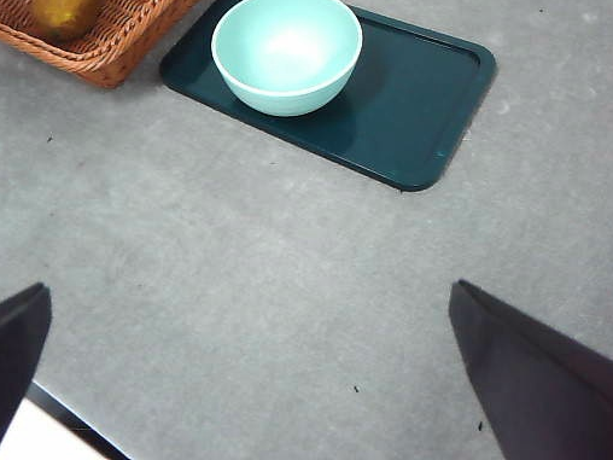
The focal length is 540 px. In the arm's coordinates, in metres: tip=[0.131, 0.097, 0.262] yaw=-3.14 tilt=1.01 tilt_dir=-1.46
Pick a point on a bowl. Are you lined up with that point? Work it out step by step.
Bowl: pixel (287, 48)
Going straight down, the gripper lands: below the picture
Gap right in the picture ≈ -0.002 m
Gap up in the picture ≈ 0.322 m
Picture right, in the arm's axes = (cos(yaw), sin(yaw)) = (cos(-3.14), sin(-3.14)) = (-1.000, -0.002)
Picture up, in the arm's axes = (-sin(yaw), cos(yaw)) = (0.002, -1.000)
Move = gap right × picture right + gap up × picture up = -0.002 × (-1.000, -0.002) + 0.322 × (0.002, -1.000) = (0.003, -0.322) m
New position = tip + move = (0.131, 0.097) + (0.003, -0.322) = (0.134, -0.225) m
Length of the move = √(0.003² + (-0.322)²) = 0.322 m
Lined up (within 0.02 m)? 0.322 ≥ 0.02, so no
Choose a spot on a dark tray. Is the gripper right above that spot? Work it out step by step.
Dark tray: pixel (422, 97)
Going straight down, the gripper lands: below the picture
Gap right in the picture ≈ 0.107 m
Gap up in the picture ≈ 0.271 m
Picture right, in the arm's axes = (cos(yaw), sin(yaw)) = (cos(-3.14), sin(-3.14)) = (-1.000, -0.002)
Picture up, in the arm's axes = (-sin(yaw), cos(yaw)) = (0.002, -1.000)
Move = gap right × picture right + gap up × picture up = 0.107 × (-1.000, -0.002) + 0.271 × (0.002, -1.000) = (-0.106, -0.271) m
New position = tip + move = (0.131, 0.097) + (-0.106, -0.271) = (0.025, -0.174) m
Length of the move = √((-0.106)² + (-0.271)²) = 0.291 m
Lined up (within 0.02 m)? 0.291 ≥ 0.02, so no
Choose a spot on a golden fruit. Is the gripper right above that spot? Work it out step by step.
Golden fruit: pixel (69, 3)
Going straight down, the gripper lands: below the picture
Gap right in the picture ≈ -0.193 m
Gap up in the picture ≈ 0.359 m
Picture right, in the arm's axes = (cos(yaw), sin(yaw)) = (cos(-3.14), sin(-3.14)) = (-1.000, -0.002)
Picture up, in the arm's axes = (-sin(yaw), cos(yaw)) = (0.002, -1.000)
Move = gap right × picture right + gap up × picture up = -0.193 × (-1.000, -0.002) + 0.359 × (0.002, -1.000) = (0.194, -0.359) m
New position = tip + move = (0.131, 0.097) + (0.194, -0.359) = (0.325, -0.262) m
Length of the move = √(0.194² + (-0.359)²) = 0.408 m
Lined up (within 0.02 m)? 0.408 ≥ 0.02, so no
